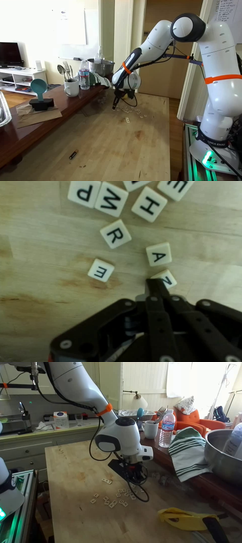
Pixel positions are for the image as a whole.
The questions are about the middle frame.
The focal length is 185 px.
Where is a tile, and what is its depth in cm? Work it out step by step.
Pixel: (159, 254)
Endpoints: (147, 257), (170, 251)
Apparent span = √((170 - 147)² + (257 - 251)²) = 24 px
True span ≈ 1.9 cm
Distance = focal length · true span / apparent span = 185 · 1.9 / 24 = 14.6 cm
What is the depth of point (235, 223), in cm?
14.1
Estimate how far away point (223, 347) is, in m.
0.075
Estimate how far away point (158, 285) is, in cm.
15.0
